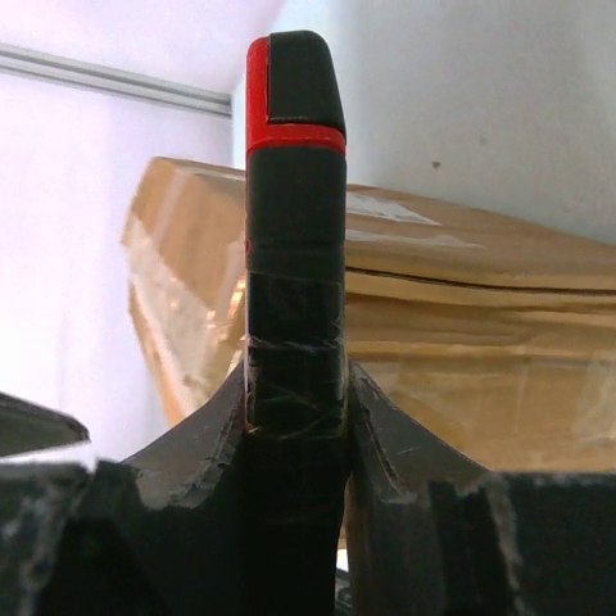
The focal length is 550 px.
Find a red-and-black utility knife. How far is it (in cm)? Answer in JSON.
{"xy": [295, 135], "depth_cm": 9.0}
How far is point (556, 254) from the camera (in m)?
0.242
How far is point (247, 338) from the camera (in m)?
0.095
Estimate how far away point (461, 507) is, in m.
0.040
